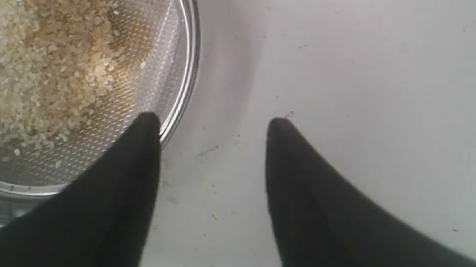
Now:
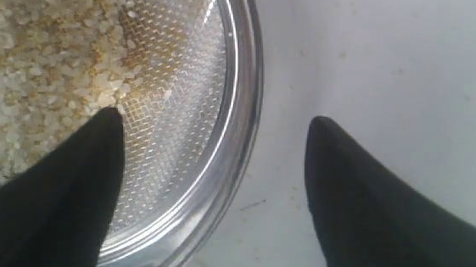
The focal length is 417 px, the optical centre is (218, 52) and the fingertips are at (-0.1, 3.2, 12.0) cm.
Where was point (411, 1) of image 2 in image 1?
out of view
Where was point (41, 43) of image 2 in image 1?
[56, 29]
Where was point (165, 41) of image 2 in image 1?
[139, 32]
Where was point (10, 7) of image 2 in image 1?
[37, 5]
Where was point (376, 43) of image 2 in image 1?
[286, 28]
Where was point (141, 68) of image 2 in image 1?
[123, 49]
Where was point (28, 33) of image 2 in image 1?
[48, 22]
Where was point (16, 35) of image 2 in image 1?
[40, 23]
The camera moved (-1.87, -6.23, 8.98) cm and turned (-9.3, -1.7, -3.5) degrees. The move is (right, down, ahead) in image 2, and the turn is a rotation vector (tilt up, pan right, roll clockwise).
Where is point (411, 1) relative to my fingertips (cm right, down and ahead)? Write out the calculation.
In image 1: out of view, so can't triangulate
Depth ≈ 21.8 cm
Right of the camera ≈ 9.9 cm
Down from the camera ≈ -2.6 cm
From the fingertips = (right, down, depth) - fingertips = (9.9, -2.6, 21.8) - (-0.1, 3.2, 12.0) = (10.0, -5.8, 9.8) cm
Between the fingers? no
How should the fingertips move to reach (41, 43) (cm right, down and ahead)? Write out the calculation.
In image 1: (56, 29)
Lens distortion: small
Without the rotation = (56, 29) rotated by (9.3, 1.7, 3.5) degrees = (70, -49)
Disparity in y = -49 - 43 = -92 px
Pixels from centre = -49 - 52 = -101 px
Depth = (focal length × move down - pixels from centre × move ahead) / disparity = (417 × (-6.23) - (-101) × 8.98) / (-92) = (-2597.91 - (-906.98)) / (-92) = -1690.93 / (-92) = 18.4 cm
Right of the camera = (x - centre x) × depth / focal length = (41 - 218) × 18.4 / 417 = -7.8 cm
Down from the camera = (y - centre y) × depth / focal length = (43 - 52) × 18.4 / 417 = -0.4 cm
From the fingertips = (right, down, depth) - fingertips = (-7.8, -0.4, 18.4) - (-0.1, 3.2, 12.0) = (-7.7, -3.6, 6.4) cm
Between the fingers? no
